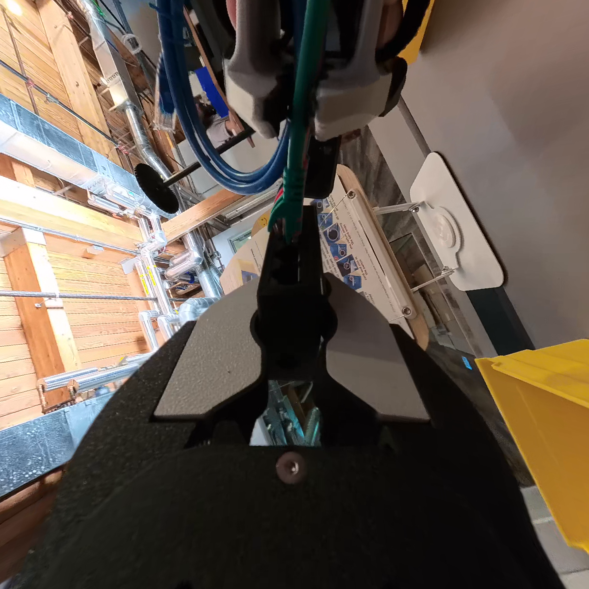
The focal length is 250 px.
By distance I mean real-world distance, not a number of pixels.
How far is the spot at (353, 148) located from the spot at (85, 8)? Close to 4.91 metres.
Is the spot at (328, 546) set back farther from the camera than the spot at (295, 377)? No
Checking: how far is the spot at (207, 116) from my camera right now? 2.31 metres from the camera.
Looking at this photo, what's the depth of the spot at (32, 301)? About 2.06 metres.
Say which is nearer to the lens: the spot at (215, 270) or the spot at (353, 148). Going with the spot at (353, 148).
